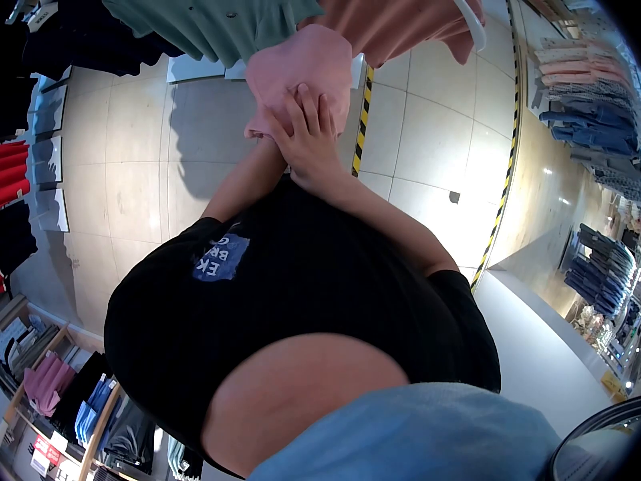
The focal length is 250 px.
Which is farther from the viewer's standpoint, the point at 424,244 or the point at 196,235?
the point at 424,244

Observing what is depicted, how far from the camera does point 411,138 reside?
1349 mm

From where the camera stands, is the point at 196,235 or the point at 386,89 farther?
the point at 386,89

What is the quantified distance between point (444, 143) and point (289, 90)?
4.624ft

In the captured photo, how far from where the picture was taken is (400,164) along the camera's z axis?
141.4 cm

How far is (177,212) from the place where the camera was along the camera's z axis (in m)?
1.33

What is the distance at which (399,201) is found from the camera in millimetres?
1515

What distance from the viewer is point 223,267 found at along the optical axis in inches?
9.18

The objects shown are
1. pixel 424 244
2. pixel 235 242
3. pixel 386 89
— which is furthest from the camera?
pixel 386 89

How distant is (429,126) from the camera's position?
4.319ft

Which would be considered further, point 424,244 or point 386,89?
point 386,89

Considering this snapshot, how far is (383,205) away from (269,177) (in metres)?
0.19

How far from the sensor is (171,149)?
45.36 inches

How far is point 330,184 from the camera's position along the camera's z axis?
1.203 feet

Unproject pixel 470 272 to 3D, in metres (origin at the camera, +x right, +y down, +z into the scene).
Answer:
(1.179, 0.246, 1.662)

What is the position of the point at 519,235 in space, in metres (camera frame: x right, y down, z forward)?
(1.633, -0.049, 1.522)

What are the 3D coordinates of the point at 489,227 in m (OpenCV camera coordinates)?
(1.327, -0.105, 1.600)

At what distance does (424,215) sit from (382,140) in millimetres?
576

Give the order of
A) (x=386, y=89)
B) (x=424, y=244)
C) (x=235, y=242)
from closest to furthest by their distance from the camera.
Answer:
1. (x=235, y=242)
2. (x=424, y=244)
3. (x=386, y=89)

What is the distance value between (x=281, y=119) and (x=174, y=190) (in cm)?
123.2

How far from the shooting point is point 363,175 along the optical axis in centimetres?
141.0

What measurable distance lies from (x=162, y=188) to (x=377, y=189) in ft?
4.30

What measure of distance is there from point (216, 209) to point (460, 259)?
5.857ft
